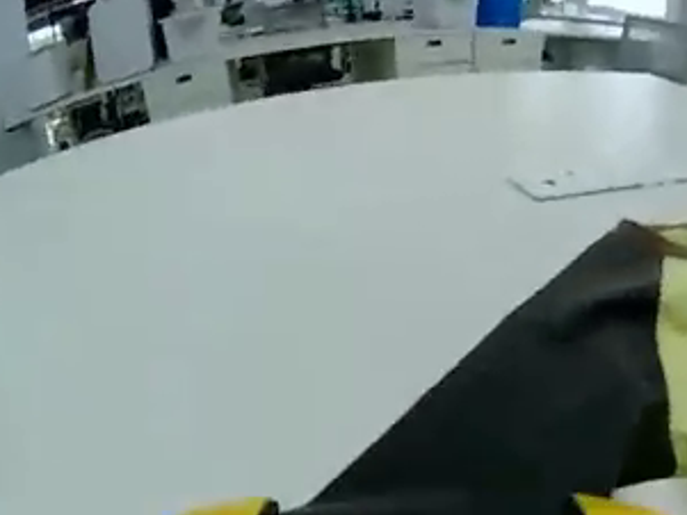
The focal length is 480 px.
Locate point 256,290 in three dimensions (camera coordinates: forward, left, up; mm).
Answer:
(323, 59, -21)

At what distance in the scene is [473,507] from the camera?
156mm

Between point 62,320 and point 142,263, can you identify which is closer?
point 62,320

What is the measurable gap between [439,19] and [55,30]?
5152 mm

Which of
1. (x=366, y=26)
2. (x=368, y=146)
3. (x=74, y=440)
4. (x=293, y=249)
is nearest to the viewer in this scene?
(x=74, y=440)

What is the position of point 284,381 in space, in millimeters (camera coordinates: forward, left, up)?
(245, 32, -64)

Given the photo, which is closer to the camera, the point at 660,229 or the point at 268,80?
the point at 660,229

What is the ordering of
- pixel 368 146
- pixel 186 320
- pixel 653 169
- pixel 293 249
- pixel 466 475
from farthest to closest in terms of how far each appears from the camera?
pixel 368 146 → pixel 653 169 → pixel 293 249 → pixel 186 320 → pixel 466 475

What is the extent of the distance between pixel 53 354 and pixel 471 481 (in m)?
0.282

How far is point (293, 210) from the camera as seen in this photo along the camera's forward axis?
0.425m

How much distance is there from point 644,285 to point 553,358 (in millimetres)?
99

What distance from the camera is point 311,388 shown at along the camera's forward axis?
0.238m

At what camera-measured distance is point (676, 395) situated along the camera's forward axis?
0.190m

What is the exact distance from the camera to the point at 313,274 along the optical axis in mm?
331

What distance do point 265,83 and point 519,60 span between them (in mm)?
1637

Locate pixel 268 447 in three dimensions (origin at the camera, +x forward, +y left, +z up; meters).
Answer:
(0.207, 0.037, -0.086)

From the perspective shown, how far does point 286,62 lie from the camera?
3055mm

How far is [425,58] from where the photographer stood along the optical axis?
7.198 ft

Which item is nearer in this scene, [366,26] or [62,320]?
[62,320]

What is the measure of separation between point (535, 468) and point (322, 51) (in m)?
3.320

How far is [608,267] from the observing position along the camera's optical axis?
0.288 metres

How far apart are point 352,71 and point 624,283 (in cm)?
288.5

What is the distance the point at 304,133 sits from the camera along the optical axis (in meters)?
0.644
